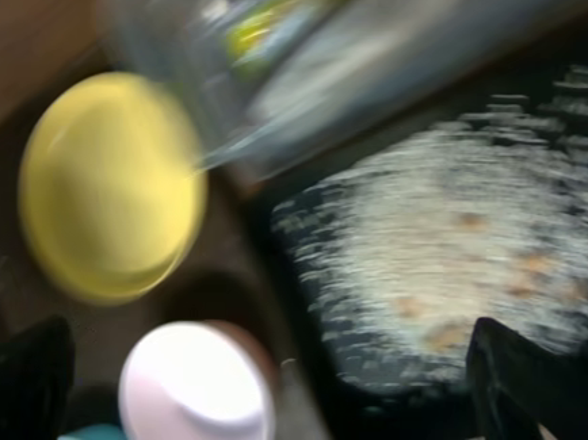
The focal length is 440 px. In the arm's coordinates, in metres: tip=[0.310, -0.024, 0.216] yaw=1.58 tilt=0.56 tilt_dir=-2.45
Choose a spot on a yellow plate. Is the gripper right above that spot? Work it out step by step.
Yellow plate: at (111, 176)
Spot straight below the gripper: (387, 245)
Offset right in the image ~ -0.234 m
Offset up in the image ~ 0.050 m
Image right, in the arm's axes = (cos(yaw), sin(yaw)) = (cos(1.58), sin(1.58)) = (-0.009, 1.000)
Image up, in the arm's axes = (-sin(yaw), cos(yaw)) = (-1.000, -0.009)
Move = offset right * image right + offset up * image up = -0.234 * (-0.009, 1.000) + 0.050 * (-1.000, -0.009) = (-0.048, -0.234) m
New position = tip + move = (0.310, -0.024) + (-0.048, -0.234) = (0.262, -0.258) m
Length of the move = sqrt((-0.048)**2 + (-0.234)**2) = 0.239 m
Lined up (within 0.02 m)? 0.239 >= 0.02, so no
